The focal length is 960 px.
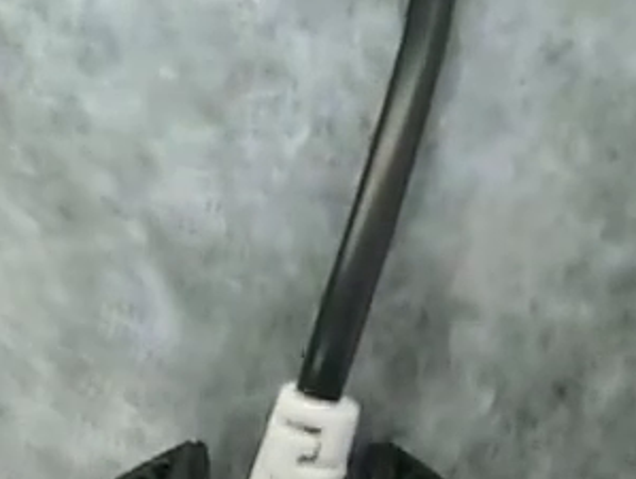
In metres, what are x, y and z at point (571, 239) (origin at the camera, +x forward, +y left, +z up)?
(0.117, -0.031, 0.000)

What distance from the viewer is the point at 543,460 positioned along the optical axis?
0.404ft

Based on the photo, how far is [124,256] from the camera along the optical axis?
0.12m

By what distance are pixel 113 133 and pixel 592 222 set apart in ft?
0.19

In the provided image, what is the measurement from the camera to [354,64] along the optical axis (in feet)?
0.37

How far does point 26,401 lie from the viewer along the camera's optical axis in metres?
0.12

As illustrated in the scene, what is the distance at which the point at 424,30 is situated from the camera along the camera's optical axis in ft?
0.36

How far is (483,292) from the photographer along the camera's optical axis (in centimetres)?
11.8

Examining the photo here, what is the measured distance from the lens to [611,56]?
113 mm

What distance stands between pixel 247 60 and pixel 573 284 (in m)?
0.05

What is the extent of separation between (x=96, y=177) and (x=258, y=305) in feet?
0.08

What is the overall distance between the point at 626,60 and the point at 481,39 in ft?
0.06

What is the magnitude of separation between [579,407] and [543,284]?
0.02m

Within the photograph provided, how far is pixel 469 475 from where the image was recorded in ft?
0.40

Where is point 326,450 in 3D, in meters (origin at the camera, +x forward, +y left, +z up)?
(0.111, -0.001, -0.025)

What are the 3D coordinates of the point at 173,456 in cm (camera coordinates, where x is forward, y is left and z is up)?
(11.4, 1.8, -2.6)

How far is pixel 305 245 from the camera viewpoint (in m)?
0.12

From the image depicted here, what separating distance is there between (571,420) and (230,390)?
0.143 feet
